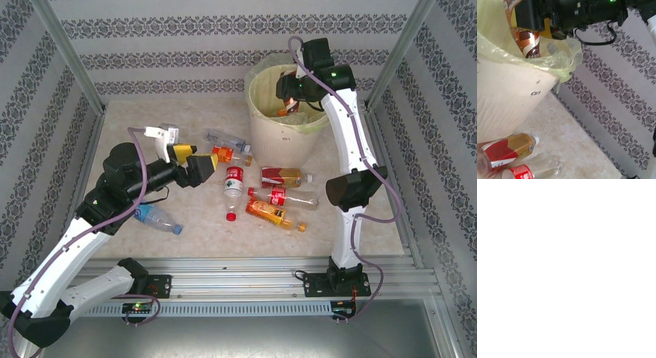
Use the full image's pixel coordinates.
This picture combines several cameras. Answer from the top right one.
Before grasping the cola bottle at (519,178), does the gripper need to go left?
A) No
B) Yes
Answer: B) Yes
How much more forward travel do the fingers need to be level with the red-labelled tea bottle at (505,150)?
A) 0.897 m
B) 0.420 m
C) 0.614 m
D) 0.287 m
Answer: D) 0.287 m
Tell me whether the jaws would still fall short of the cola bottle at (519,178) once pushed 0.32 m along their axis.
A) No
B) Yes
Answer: A) No
